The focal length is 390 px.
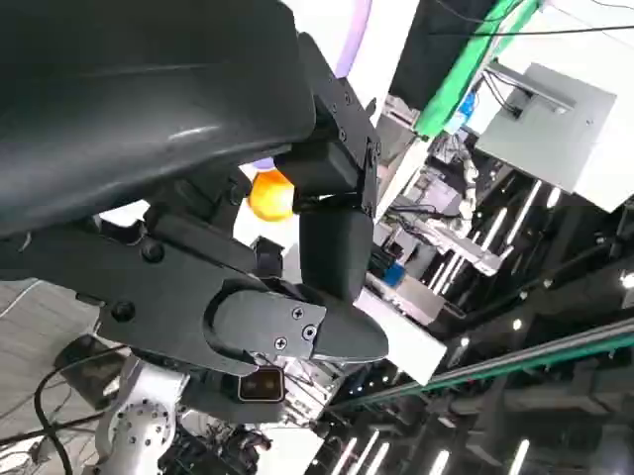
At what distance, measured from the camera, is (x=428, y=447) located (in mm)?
4372

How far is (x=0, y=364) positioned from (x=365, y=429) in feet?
15.887

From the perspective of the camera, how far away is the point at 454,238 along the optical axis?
2.448 m

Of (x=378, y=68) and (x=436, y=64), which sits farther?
(x=436, y=64)

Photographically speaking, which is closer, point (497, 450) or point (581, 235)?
point (497, 450)

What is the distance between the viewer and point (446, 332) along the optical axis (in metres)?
5.196

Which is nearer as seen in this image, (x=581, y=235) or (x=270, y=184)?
(x=270, y=184)

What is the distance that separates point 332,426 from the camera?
5.468 m

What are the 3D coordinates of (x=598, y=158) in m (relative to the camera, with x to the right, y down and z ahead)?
(1.432, -0.418, 1.998)

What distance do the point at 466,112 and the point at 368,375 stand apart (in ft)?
15.866

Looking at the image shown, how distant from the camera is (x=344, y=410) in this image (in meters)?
5.492

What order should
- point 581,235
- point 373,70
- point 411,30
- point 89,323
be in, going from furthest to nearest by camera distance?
point 581,235 > point 89,323 > point 411,30 > point 373,70

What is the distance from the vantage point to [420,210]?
2559 millimetres

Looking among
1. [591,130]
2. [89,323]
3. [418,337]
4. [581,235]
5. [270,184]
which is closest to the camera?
[270,184]

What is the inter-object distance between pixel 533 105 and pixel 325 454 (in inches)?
208.63

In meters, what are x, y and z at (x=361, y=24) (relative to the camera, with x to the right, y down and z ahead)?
(0.038, -0.212, 0.380)

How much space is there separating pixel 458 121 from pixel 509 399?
9.674 feet

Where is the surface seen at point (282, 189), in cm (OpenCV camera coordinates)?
(-4.4, -5.5, 43.5)

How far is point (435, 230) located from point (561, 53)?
1.135 m

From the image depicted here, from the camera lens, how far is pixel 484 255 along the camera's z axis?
2.380 meters

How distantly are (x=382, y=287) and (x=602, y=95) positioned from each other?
3.876 meters

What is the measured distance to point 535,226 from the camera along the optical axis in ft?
15.696

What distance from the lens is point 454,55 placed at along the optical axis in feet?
2.899
